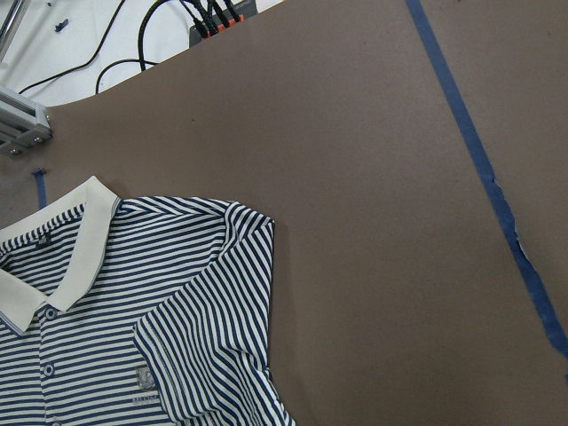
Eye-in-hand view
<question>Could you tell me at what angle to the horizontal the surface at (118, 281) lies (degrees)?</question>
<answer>about 3 degrees</answer>
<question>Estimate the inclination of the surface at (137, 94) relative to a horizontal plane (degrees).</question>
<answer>about 0 degrees</answer>
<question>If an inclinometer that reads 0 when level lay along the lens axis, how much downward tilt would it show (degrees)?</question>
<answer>about 67 degrees</answer>
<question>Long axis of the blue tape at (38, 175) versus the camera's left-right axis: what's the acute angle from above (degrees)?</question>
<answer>about 72 degrees</answer>
